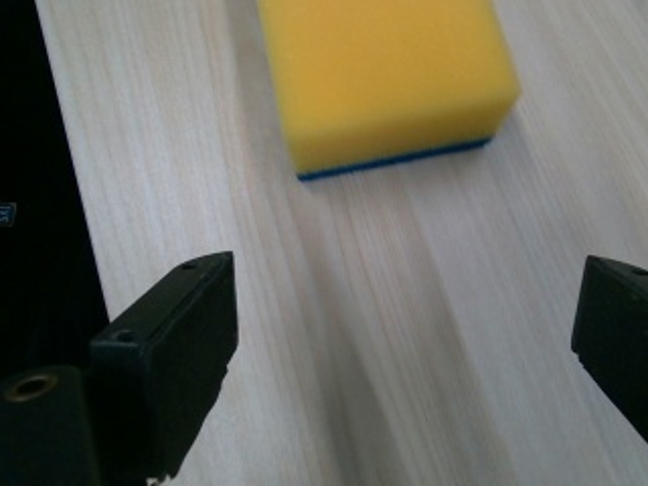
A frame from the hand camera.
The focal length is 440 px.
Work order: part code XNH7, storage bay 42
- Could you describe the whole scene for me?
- A yellow sponge with a thin dark blue layer underneath rests on a pale wood-grain surface, partly cut off by the top of the picture. Two black gripper fingers reach in from the lower left and the right edge. The area along the upper left is very dark.
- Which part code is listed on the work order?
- XNH7
- Estimate the real-world distance between the sponge seen at 389,77 and pixel 144,385. A rough figure will do.
- about 4 inches
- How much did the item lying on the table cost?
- Can't tell from the photo.
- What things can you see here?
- A yellow sponge with a dark blue bottom layer, a light wood-grain surface, and two black gripper fingers.
- Nearer to camera: the sponge seen at 389,77, or pixel 57,349?
- the sponge seen at 389,77
- What's the range from the camera to pixel 179,254? A rough figure will do.
- about 6 inches
- Give me the range from the camera to pixel 529,187. A rough figure will do.
- about 6 inches
